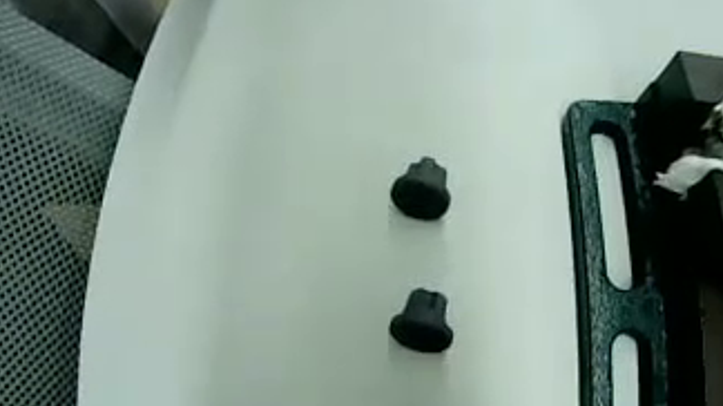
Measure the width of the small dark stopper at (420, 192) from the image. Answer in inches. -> 0.7in
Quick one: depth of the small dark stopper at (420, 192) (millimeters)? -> 147mm
